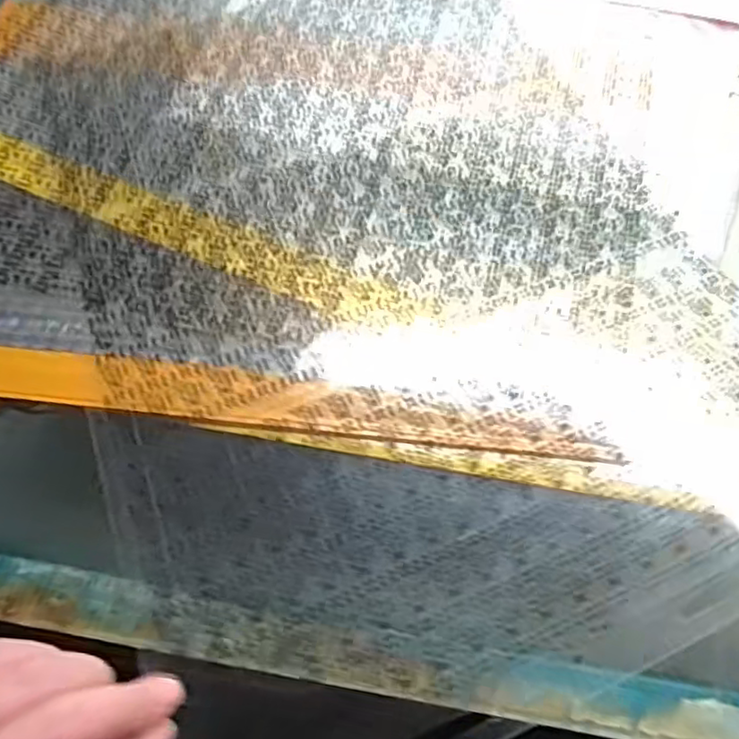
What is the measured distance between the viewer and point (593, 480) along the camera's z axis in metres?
0.257

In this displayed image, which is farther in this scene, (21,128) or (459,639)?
(21,128)

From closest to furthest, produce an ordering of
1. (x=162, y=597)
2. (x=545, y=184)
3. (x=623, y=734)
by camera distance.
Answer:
(x=623, y=734) → (x=162, y=597) → (x=545, y=184)

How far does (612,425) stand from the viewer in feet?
0.871

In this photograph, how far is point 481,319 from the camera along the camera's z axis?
0.294m

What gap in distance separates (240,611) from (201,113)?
10.89 inches

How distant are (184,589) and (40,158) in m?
0.259

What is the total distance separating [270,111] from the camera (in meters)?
0.365

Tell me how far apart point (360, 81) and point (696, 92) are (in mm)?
208

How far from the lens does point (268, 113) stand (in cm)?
36.5

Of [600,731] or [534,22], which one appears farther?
[534,22]

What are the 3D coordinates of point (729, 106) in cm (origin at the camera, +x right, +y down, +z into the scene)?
(22.1, -16.1, 35.1)

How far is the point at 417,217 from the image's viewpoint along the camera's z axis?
325 mm

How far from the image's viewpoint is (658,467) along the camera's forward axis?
253mm

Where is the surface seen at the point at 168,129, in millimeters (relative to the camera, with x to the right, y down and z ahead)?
(-114, -139, 365)

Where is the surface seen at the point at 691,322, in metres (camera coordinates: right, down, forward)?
(0.157, -0.022, 0.282)

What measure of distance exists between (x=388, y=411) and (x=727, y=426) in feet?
0.486

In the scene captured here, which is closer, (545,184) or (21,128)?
(545,184)

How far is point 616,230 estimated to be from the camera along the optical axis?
0.313 metres

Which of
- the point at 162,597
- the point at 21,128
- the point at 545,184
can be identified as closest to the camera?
the point at 162,597

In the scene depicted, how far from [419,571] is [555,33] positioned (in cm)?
34.9

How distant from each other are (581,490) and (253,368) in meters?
0.157

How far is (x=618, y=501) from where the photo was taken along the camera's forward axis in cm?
25.0
